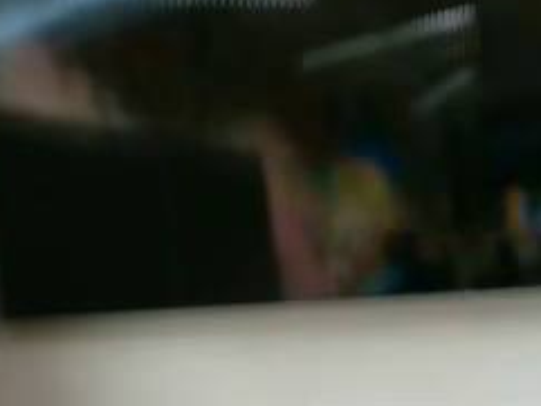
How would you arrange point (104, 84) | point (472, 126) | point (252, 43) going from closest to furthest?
point (472, 126), point (252, 43), point (104, 84)

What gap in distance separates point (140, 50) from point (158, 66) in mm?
34

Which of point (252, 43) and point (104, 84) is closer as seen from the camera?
point (252, 43)

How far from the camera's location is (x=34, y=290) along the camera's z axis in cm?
101.5

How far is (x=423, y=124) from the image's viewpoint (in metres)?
0.709

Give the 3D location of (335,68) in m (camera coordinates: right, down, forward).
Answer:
(0.067, -0.135, 0.755)

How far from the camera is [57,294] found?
0.990m

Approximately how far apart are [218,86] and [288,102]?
9.1 centimetres

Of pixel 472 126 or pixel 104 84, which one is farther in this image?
pixel 104 84

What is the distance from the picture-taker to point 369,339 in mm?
732

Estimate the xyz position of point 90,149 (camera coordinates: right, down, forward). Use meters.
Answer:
(-0.227, -0.066, 0.945)

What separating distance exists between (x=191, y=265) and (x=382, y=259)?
9.68 inches

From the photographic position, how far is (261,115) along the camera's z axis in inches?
31.62

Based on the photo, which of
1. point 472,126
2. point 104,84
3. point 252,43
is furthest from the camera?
point 104,84

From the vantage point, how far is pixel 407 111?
717mm

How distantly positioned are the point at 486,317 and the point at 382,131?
208 mm

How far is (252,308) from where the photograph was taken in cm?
81.6

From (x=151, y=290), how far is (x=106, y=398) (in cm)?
16.6

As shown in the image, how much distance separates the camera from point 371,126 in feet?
2.417

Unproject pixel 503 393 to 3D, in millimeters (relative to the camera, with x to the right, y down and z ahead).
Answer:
(215, 176, 650)

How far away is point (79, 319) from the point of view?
97.5 cm

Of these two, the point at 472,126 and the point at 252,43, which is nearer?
the point at 472,126

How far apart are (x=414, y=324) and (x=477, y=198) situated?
13.6 cm
